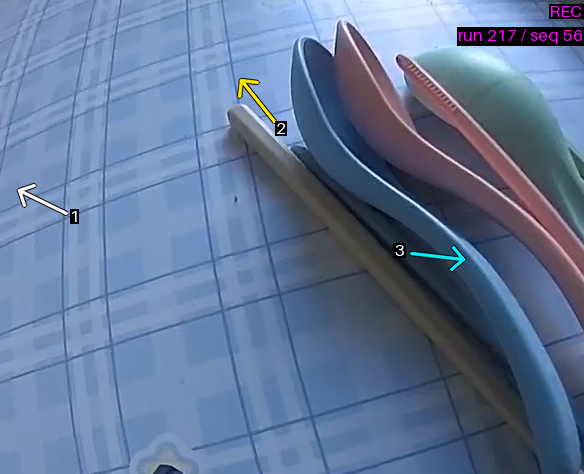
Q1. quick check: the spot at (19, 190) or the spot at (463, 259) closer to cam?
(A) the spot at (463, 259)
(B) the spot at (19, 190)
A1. (A)

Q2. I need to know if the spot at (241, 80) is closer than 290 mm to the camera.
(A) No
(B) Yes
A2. (B)

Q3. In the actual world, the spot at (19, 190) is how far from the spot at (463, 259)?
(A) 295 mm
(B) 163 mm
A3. (B)

